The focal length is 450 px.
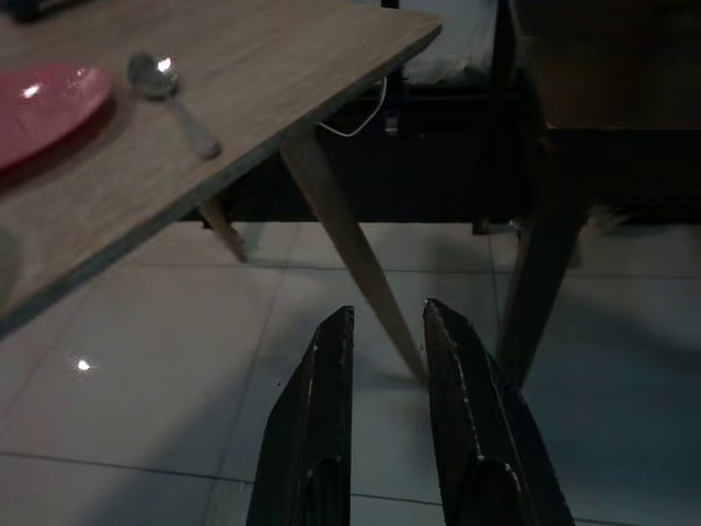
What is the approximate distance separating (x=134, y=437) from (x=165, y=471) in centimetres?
10.5

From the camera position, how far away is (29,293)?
10.18 inches

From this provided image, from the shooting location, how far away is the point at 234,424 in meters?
0.879

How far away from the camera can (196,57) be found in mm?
436

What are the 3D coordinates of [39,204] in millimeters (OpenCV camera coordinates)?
(-223, -41, 313)

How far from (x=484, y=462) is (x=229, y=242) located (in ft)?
3.852

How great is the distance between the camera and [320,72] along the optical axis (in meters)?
0.381

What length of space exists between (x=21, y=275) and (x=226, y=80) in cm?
22.8

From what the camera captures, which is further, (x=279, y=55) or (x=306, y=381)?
(x=279, y=55)

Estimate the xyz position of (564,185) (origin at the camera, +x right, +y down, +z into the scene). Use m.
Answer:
(0.153, -0.057, 0.332)

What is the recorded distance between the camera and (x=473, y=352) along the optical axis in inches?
3.31

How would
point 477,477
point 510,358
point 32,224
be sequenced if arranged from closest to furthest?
point 477,477 → point 32,224 → point 510,358

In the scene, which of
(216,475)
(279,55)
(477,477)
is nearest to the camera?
(477,477)

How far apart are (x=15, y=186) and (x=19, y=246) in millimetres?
74

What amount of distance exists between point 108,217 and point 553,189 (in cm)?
31.3

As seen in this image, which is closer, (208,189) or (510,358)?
(208,189)

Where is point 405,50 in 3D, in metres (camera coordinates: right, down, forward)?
(0.042, -0.184, 0.391)

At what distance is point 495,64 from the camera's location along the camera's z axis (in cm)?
83.7

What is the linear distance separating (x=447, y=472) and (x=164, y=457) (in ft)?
3.050

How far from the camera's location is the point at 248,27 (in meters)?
0.466

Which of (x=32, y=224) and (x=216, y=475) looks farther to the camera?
(x=216, y=475)

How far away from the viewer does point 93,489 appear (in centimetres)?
82.8

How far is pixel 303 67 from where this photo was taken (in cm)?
39.1
